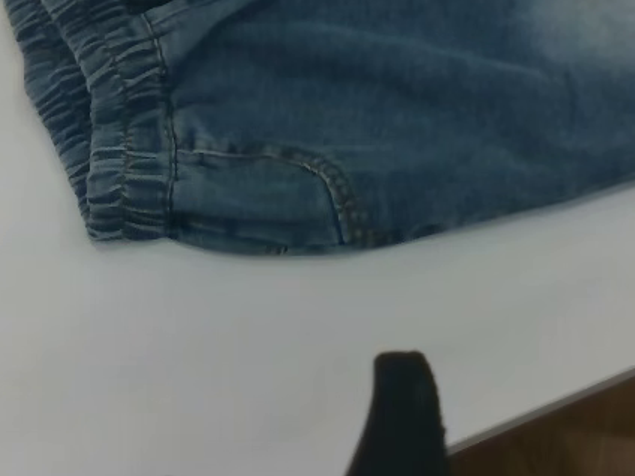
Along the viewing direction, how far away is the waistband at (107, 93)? It's roughly 48.1 centimeters from the lens.
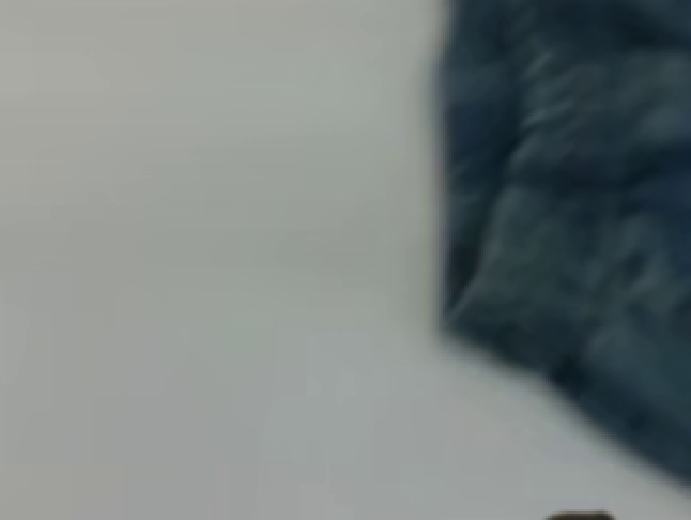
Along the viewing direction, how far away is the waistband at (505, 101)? It's roughly 45.4 centimeters from the lens.
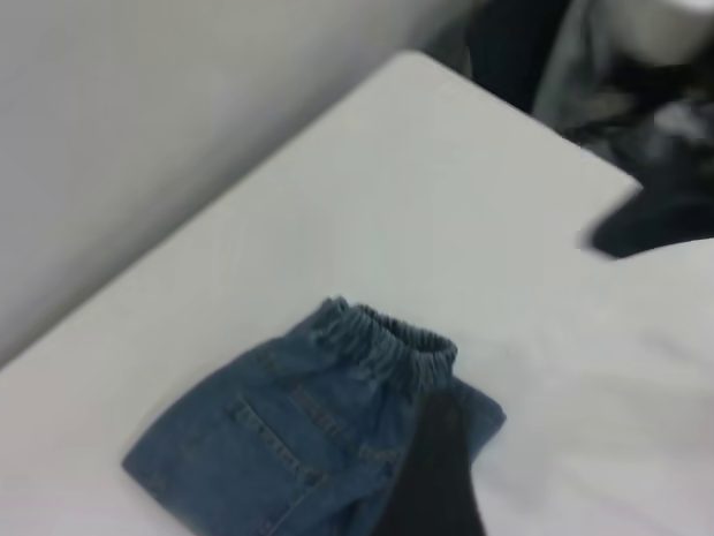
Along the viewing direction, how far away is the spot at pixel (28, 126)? It's roughly 50.6 centimeters from the lens.
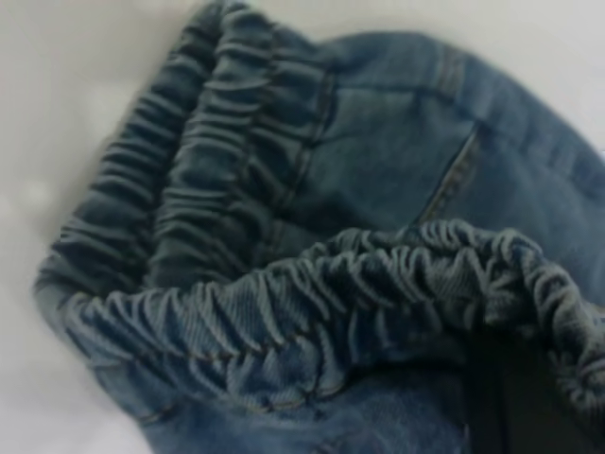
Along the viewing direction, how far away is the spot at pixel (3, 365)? It's roughly 15.4 centimeters from the lens.
